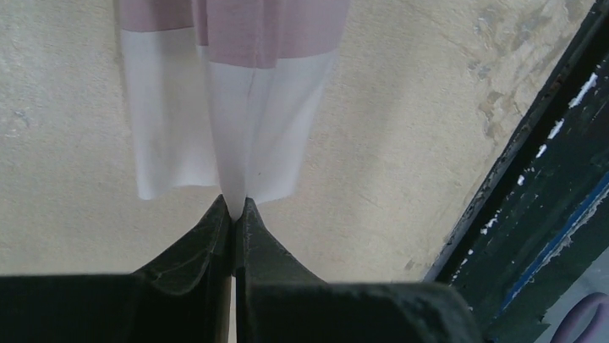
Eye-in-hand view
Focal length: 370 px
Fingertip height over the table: 28 millimeters.
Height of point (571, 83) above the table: 0 millimeters.
